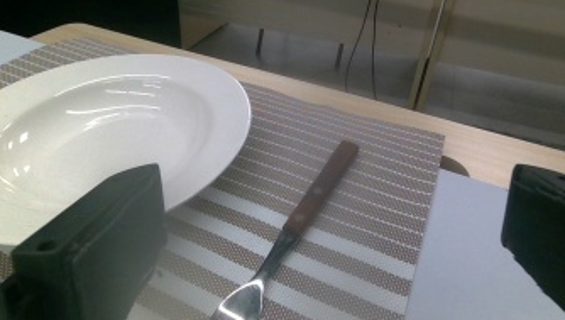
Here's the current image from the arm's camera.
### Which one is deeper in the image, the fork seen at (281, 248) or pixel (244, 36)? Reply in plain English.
Farther: pixel (244, 36)

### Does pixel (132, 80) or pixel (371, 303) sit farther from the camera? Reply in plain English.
Pixel (132, 80) is the farther one.

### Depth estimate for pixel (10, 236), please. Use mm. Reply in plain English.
Estimated at 196 mm.

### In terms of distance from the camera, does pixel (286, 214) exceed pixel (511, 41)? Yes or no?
no

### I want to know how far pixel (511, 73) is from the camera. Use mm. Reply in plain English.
Approximately 1228 mm.

